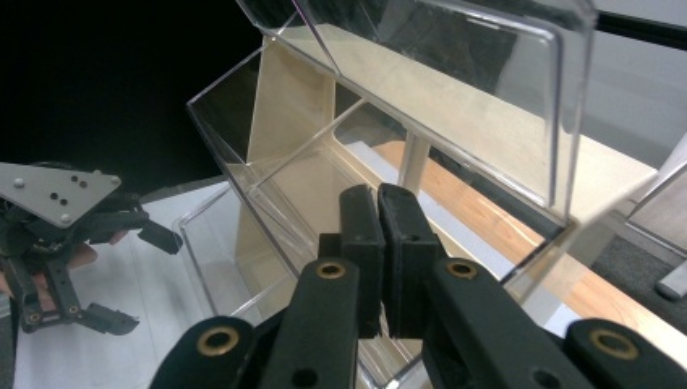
<question>Which is closer: the point at (328,281), the point at (417,153)?
A. the point at (417,153)
B. the point at (328,281)</question>
<answer>B</answer>
<question>i need the depth for the point at (112,250)
A. 42 centimeters
B. 74 centimeters
C. 131 centimeters
D. 23 centimeters</question>
<answer>A</answer>
<question>Is it the case that the point at (240,281) is closer to the camera than the point at (493,158)?
A. Yes
B. No</question>
<answer>B</answer>
<question>Give me the range from the camera to the point at (593,253).
A. 4 centimeters
B. 32 centimeters
C. 8 centimeters
D. 16 centimeters</question>
<answer>D</answer>
<question>In this picture, how far from the camera is the point at (597,81)?
A. 67 centimeters
B. 137 centimeters</question>
<answer>B</answer>
<question>how far between the point at (328,281) and the point at (112,250)
A. 71 centimeters
B. 44 centimeters</question>
<answer>B</answer>
